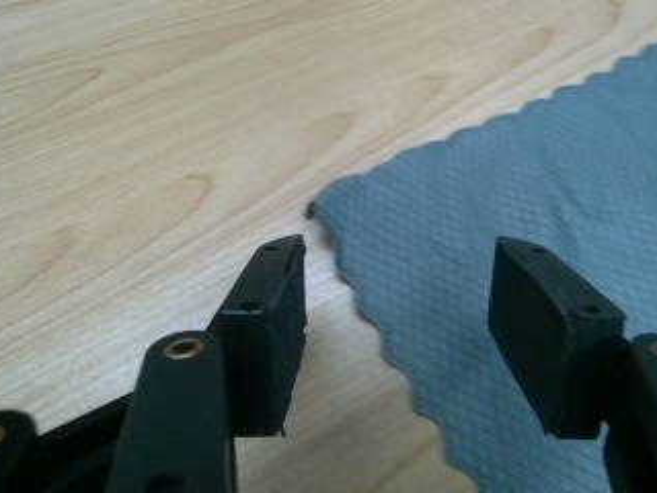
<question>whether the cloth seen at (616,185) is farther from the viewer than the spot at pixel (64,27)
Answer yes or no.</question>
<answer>No</answer>
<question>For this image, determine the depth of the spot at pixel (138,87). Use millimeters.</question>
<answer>Roughly 158 mm.</answer>
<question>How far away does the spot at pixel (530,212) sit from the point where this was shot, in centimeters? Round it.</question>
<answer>Close to 13 cm.</answer>
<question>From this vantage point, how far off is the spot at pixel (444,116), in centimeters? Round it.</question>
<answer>It's roughly 14 cm from the lens.</answer>
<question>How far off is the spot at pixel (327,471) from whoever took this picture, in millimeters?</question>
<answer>About 101 mm from the camera.</answer>
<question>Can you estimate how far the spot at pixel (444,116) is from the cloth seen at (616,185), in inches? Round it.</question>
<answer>Just about 2 in.</answer>
